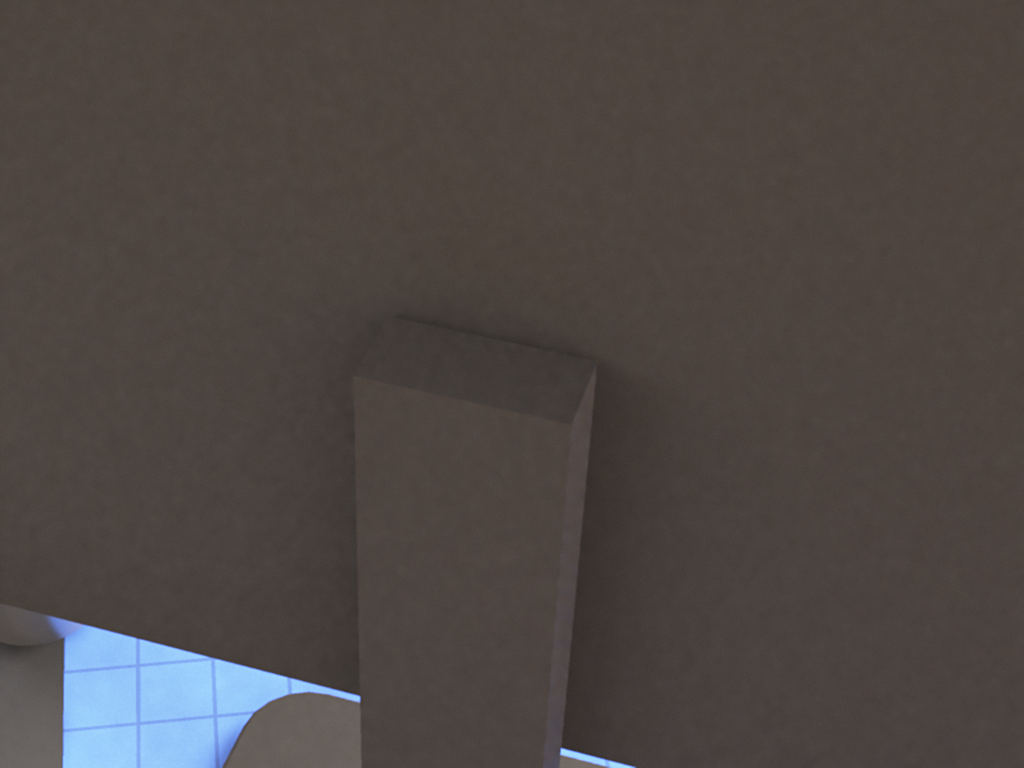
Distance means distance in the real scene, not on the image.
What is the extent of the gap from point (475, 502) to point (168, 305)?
100mm

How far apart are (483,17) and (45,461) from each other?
0.708ft

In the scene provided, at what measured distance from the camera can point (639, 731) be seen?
0.536 m

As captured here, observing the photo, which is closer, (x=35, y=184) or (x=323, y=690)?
(x=35, y=184)

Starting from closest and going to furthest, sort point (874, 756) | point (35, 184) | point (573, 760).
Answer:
point (35, 184) → point (874, 756) → point (573, 760)

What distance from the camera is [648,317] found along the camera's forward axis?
1.442 ft

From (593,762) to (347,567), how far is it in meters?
0.215

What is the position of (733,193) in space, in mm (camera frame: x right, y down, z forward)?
(50, -43, 411)

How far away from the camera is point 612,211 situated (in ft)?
1.388

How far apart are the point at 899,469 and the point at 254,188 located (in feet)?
0.569

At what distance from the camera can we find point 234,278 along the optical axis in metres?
0.470

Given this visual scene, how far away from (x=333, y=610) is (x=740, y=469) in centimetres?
14.5

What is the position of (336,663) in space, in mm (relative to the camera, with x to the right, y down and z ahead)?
(-54, 86, 557)

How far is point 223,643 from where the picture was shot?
56.7cm

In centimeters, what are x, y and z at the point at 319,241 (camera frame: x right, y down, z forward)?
(-4.8, -3.6, 45.4)

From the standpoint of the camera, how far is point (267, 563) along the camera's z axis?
537 millimetres

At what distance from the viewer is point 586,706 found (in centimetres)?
53.6

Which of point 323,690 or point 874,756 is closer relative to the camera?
point 874,756

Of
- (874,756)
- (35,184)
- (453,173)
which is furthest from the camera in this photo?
(874,756)

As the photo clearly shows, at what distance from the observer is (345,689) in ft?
1.850

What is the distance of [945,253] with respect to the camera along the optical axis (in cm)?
40.5

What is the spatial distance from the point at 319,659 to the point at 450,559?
0.337ft

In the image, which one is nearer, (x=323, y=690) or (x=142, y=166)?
(x=142, y=166)
